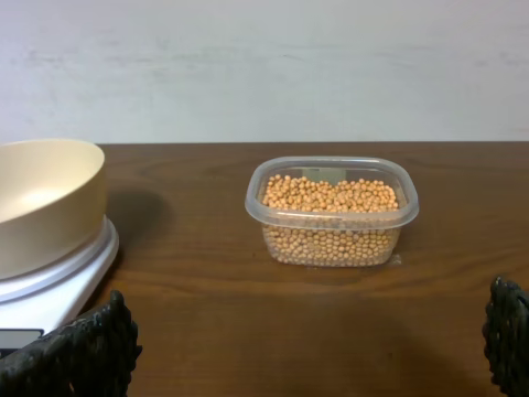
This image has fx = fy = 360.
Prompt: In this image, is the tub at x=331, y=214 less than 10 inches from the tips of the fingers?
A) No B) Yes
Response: B

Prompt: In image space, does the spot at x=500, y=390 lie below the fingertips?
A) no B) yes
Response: B

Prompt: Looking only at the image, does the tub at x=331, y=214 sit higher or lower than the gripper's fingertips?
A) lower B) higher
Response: B

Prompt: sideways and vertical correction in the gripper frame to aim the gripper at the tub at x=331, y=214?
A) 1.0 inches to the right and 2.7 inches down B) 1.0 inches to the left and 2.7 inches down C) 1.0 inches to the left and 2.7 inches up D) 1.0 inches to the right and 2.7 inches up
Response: A

